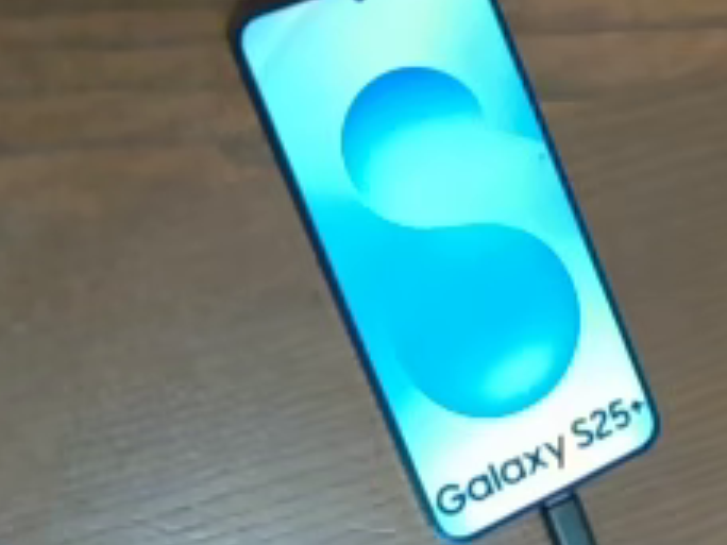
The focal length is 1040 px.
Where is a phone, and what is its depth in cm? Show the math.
Location: (377, 49)
Edges: (330, 281), (567, 187)
Span in pixels = sqrt((567 - 330)**2 + (281 - 187)**2) = 255 px
Actual span ~ 7.4 cm
Depth = focal length * actual span / span in pixels = 1040 * 7.4 / 255 = 30.2 cm
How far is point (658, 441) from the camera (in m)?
0.318
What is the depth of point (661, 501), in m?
0.318
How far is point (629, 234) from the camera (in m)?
0.318
